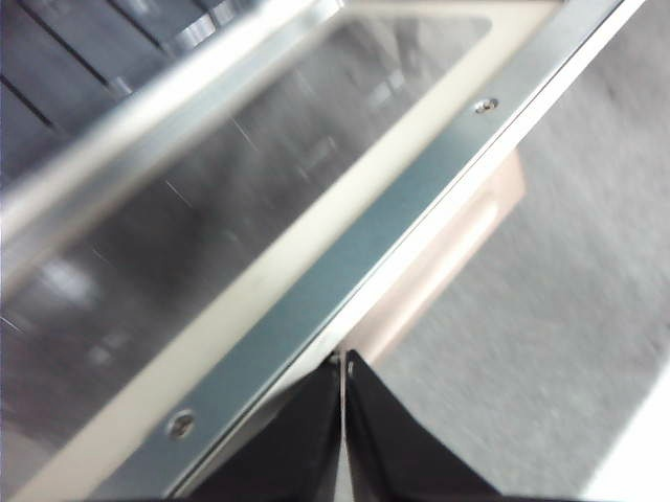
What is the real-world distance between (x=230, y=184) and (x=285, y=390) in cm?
18.6

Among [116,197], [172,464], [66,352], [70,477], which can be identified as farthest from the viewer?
[116,197]

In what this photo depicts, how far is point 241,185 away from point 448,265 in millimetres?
153

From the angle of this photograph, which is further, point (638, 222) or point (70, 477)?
point (638, 222)

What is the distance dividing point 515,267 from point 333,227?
185mm

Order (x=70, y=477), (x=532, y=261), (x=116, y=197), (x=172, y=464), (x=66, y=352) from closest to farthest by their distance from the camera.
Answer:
1. (x=172, y=464)
2. (x=70, y=477)
3. (x=66, y=352)
4. (x=116, y=197)
5. (x=532, y=261)

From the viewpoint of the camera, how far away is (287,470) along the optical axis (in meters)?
0.072

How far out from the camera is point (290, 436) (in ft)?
0.265

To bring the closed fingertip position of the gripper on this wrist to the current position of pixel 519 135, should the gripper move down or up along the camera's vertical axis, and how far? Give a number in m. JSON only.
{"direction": "up", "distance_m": 0.061}

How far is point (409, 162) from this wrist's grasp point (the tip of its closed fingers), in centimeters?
5.8

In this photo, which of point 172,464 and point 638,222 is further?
point 638,222

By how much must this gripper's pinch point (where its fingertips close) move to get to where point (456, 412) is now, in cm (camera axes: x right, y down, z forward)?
(6.1, 5.8, 13.6)

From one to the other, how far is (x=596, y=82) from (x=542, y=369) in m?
0.200

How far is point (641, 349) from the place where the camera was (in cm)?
28.4

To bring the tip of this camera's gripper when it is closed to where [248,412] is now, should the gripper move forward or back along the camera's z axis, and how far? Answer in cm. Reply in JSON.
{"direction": "back", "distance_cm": 2.1}

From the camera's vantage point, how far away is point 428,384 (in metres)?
0.260

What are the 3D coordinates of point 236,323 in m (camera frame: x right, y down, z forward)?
(-0.029, 0.019, 0.127)

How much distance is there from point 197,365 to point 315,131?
0.193 meters

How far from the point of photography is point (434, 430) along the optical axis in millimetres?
255

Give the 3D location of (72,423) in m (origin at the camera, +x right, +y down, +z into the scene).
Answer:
(-0.128, 0.081, 0.226)

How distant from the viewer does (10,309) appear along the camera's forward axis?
235 mm

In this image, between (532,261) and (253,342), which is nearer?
(253,342)

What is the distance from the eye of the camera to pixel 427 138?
136 mm

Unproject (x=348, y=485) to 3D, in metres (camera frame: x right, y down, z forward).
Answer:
(0.002, 0.101, 0.205)

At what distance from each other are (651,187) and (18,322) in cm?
37.6

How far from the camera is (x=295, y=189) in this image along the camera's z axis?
27.4 centimetres

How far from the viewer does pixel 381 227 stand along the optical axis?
121mm
